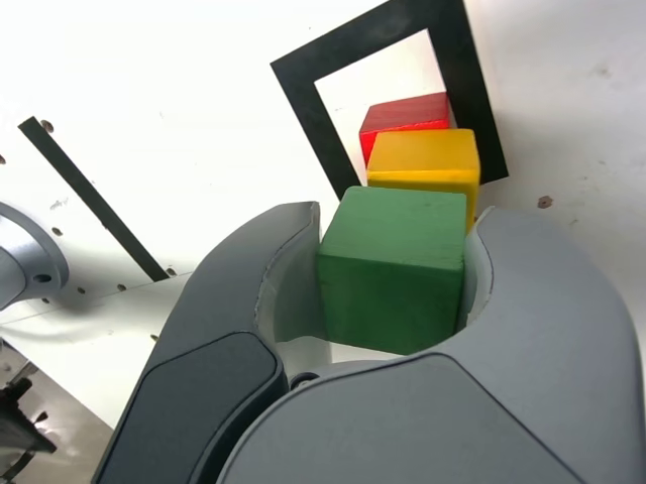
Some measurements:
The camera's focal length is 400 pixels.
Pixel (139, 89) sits 23.6 cm from the camera.
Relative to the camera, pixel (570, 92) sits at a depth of 18.6 cm.
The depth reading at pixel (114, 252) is 32.9 cm.
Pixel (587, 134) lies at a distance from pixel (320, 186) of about 14.5 cm.
